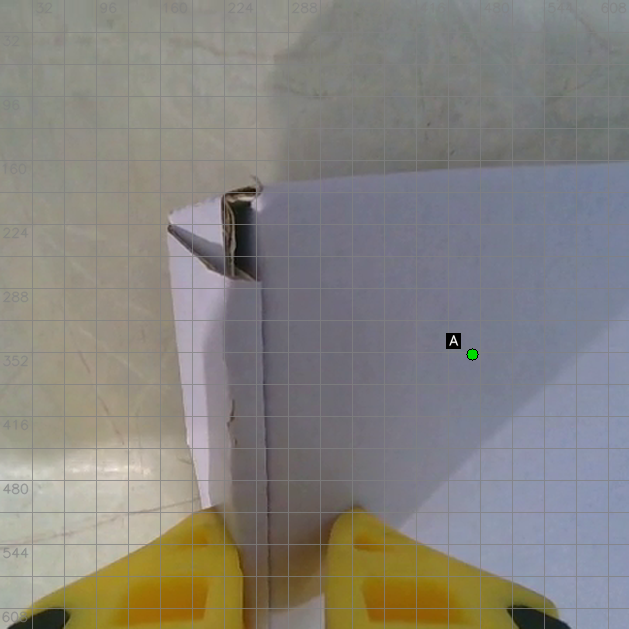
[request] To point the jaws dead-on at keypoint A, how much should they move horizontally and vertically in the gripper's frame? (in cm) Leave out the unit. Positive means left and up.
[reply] [-3.1, +3.0]
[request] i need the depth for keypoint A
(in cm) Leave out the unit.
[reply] 9.3
